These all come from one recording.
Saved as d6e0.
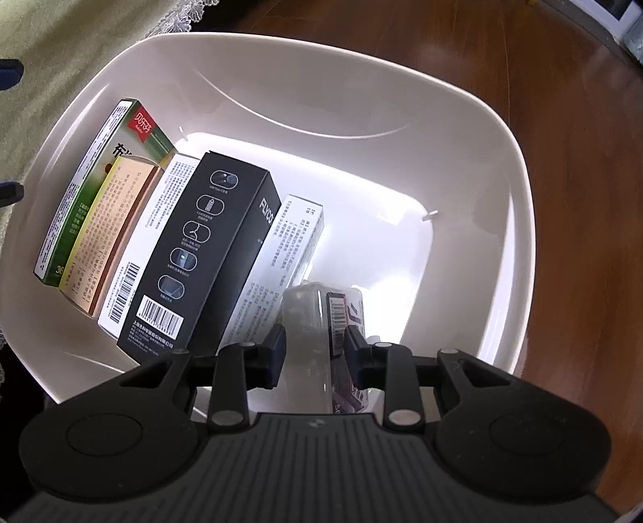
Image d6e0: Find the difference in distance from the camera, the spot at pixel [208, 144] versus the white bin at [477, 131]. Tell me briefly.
Approximately 11.4 centimetres.

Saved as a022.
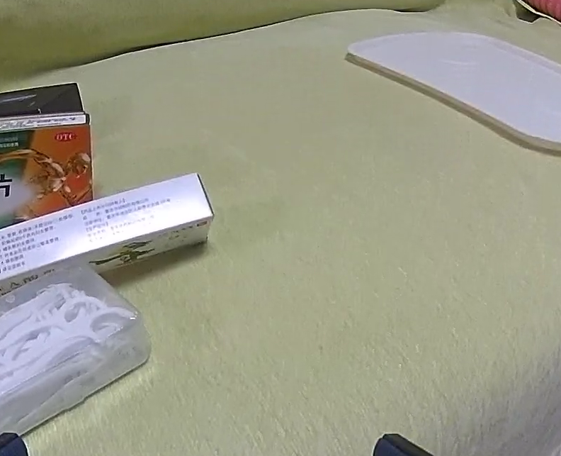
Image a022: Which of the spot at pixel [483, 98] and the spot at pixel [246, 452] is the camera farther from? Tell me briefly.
The spot at pixel [483, 98] is farther.

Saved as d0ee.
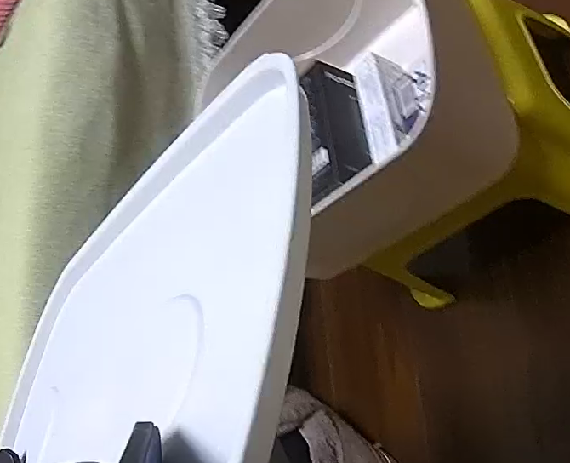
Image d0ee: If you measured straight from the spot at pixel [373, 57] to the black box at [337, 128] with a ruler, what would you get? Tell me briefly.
Around 8.8 centimetres.

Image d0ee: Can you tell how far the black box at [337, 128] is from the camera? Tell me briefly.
Looks like 50.0 centimetres.

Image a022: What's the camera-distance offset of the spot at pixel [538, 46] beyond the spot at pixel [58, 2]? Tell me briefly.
Estimated 12.8 centimetres.

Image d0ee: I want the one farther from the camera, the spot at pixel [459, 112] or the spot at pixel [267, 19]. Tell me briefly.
The spot at pixel [267, 19] is the more distant one.

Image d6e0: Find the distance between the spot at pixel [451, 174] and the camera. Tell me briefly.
I'd estimate 18.2 centimetres.

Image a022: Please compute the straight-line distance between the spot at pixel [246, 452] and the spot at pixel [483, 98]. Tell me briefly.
Roughly 34.4 centimetres.

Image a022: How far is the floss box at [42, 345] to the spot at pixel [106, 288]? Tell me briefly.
Straight line: 4.1 centimetres.

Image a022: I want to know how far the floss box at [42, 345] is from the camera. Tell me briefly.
Its depth is about 19.8 centimetres.

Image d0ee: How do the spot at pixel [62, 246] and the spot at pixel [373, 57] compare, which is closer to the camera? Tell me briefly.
It's the spot at pixel [373, 57].

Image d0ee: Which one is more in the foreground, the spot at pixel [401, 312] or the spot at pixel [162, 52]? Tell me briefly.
The spot at pixel [401, 312].

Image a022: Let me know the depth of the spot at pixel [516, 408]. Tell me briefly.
Somewhere near 24.5 centimetres.

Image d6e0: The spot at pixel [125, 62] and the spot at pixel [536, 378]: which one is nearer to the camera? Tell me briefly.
the spot at pixel [125, 62]

